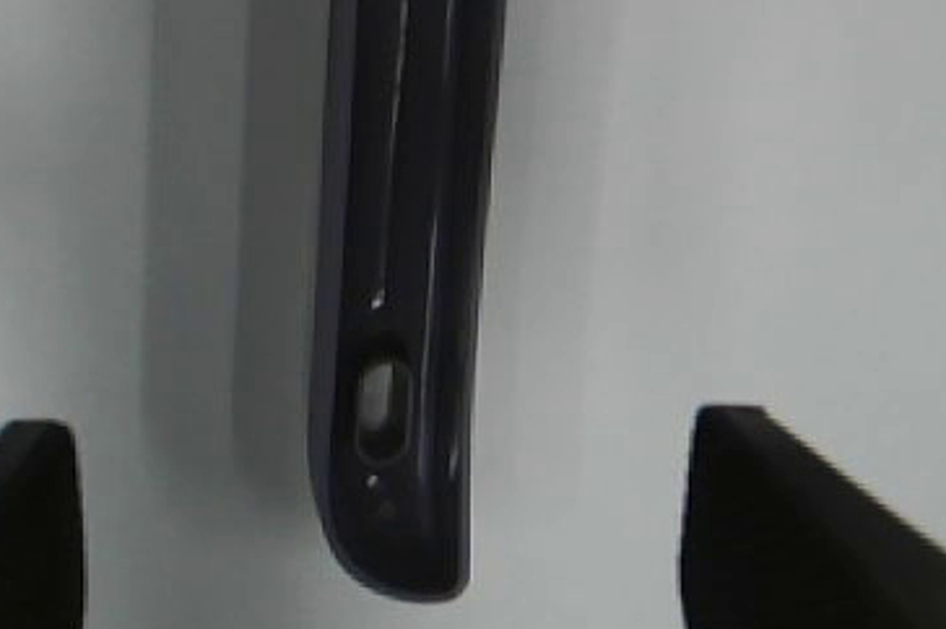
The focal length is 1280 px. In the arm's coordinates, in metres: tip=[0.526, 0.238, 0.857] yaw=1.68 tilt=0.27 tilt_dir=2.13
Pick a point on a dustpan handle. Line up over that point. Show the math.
Dustpan handle: at (419, 279)
Spot straight below the gripper: (196, 166)
Offset right in the image ≈ 0.043 m
Offset up in the image ≈ -0.023 m
Image right, in the arm's axes = (cos(yaw), sin(yaw)) = (cos(1.68), sin(1.68)) = (-0.109, 0.994)
Image up, in the arm's axes = (-sin(yaw), cos(yaw)) = (-0.994, -0.109)
Move = offset right · image right + offset up · image up = 0.043 · (-0.109, 0.994) + (-0.023) · (-0.994, -0.109) = (0.018, 0.045) m
Target = tip + move = (0.526, 0.238) + (0.018, 0.045) = (0.544, 0.283) m
Length of the move = √(0.018² + 0.045²) = 0.048 m
Lined up to begin with (within 0.02 m)? 0.048 ≥ 0.02, so no
